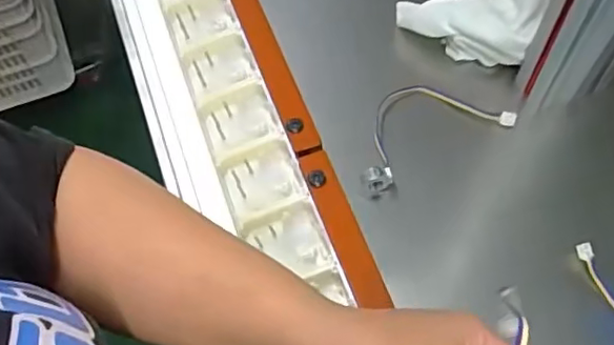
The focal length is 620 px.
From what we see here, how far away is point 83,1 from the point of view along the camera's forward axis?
5.981 ft

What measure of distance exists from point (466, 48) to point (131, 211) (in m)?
0.41

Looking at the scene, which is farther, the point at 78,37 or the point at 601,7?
the point at 78,37

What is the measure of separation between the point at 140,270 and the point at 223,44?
226mm

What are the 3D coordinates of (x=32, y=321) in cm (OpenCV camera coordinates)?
(-10.3, 5.6, 23.2)

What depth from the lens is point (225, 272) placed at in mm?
298

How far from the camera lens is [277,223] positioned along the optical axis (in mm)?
406

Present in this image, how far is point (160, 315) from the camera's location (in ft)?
1.00

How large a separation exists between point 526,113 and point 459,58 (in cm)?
8.5

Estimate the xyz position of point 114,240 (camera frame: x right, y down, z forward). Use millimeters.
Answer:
(-95, 33, 306)

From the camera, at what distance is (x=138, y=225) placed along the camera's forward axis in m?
0.31

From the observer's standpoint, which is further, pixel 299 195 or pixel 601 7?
pixel 601 7

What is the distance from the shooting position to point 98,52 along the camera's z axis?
155.0cm

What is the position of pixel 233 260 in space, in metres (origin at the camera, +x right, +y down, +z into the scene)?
(-0.036, 0.043, 0.305)

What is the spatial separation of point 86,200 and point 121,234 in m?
0.03

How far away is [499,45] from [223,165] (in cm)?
31.2

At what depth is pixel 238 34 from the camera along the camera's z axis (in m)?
0.47

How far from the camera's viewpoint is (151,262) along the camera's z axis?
297 millimetres

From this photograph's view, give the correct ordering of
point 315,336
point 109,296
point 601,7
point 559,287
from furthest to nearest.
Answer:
point 559,287 > point 601,7 > point 109,296 > point 315,336

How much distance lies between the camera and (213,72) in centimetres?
47.4

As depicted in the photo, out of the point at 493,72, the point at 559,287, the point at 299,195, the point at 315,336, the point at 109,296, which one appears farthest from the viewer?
the point at 493,72

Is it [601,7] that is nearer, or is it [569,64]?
[601,7]
